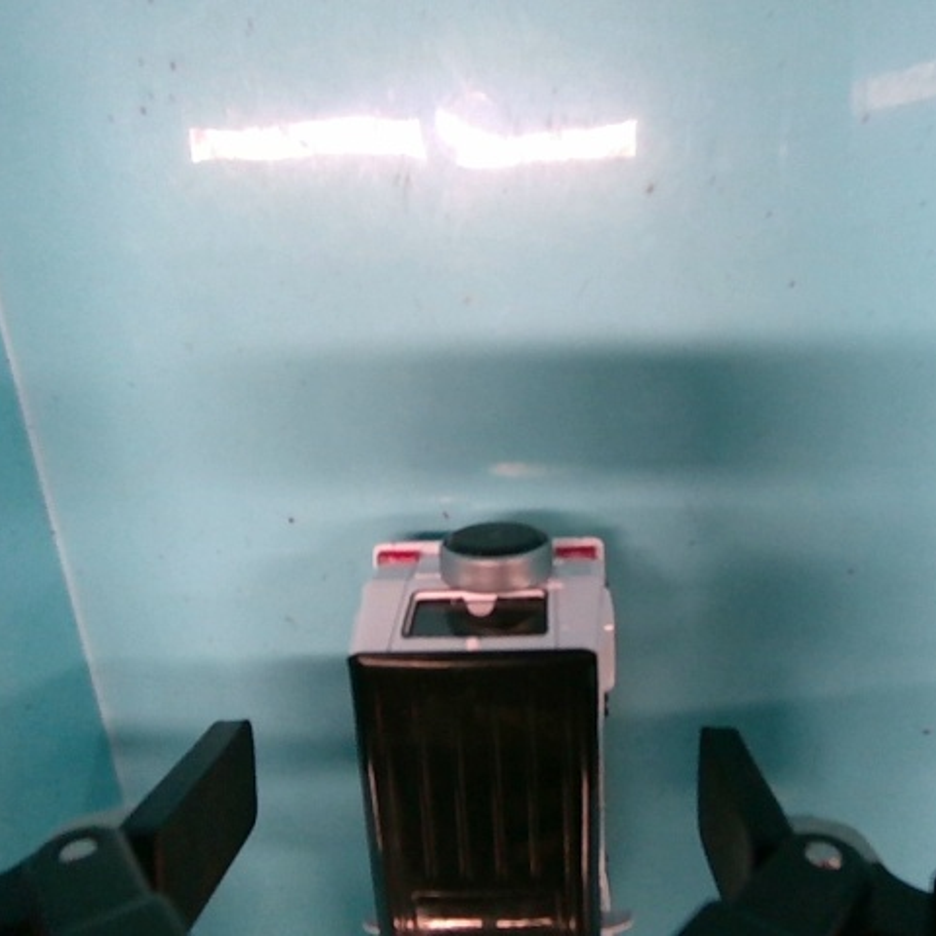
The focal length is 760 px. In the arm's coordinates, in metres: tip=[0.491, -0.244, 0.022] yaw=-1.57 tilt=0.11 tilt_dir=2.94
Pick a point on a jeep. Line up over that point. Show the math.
Jeep: at (476, 819)
Going straight down, the gripper lands at: (483, 745)
Error right in the picture ~ 0.001 m
Error up in the picture ~ 0.001 m
Picture right, in the arm's axes = (cos(yaw), sin(yaw)) = (cos(-1.57), sin(-1.57)) = (0.001, -1.000)
Picture up, in the arm's axes = (-sin(yaw), cos(yaw)) = (1.000, 0.001)
Move = error right * picture right + error up * picture up = 0.001 * (0.001, -1.000) + 0.001 * (1.000, 0.001) = (0.001, -0.001) m
Goal = tip + move = (0.491, -0.244) + (0.001, -0.001) = (0.492, -0.245) m
Distance to move = sqrt(0.001**2 + (-0.001)**2) = 0.001 m
Lined up to begin with (within 0.02 m)? 0.001 < 0.02, so yes
